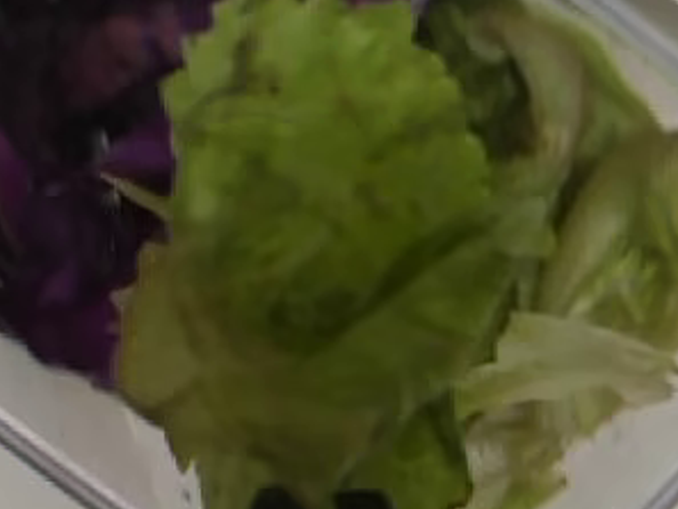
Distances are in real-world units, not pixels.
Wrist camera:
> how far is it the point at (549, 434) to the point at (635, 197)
roughly 0.054 m
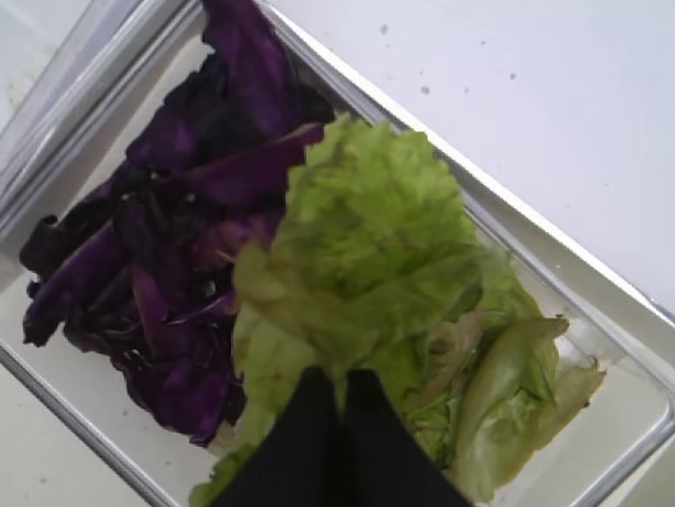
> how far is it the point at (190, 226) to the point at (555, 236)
roughly 0.132 m
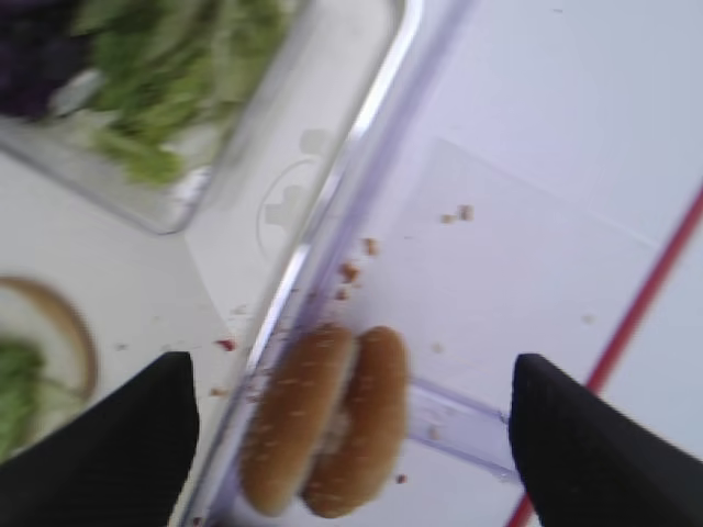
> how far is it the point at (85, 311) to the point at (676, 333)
roughly 0.324 m
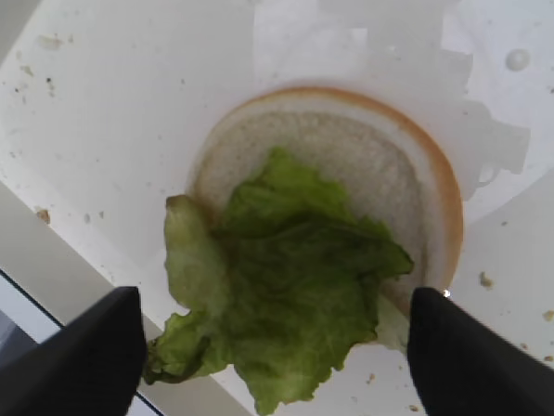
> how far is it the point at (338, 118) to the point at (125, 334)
roughly 0.080 m
